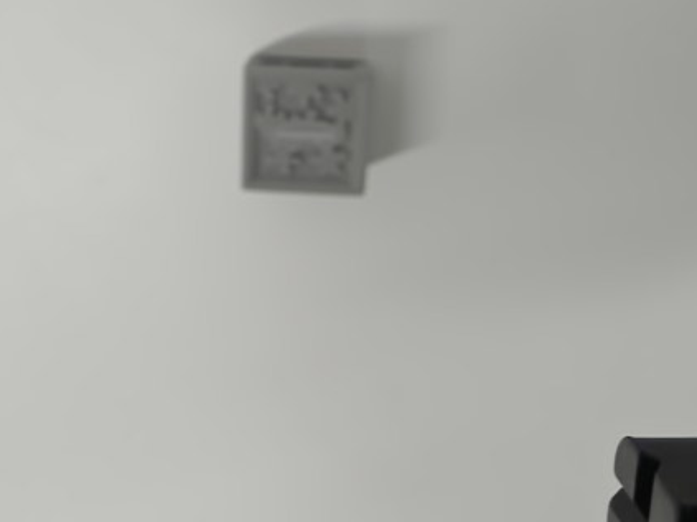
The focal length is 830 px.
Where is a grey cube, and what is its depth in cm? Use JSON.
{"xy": [305, 101], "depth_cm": 35.6}
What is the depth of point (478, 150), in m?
0.410
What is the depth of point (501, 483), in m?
0.462
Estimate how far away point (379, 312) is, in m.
0.434
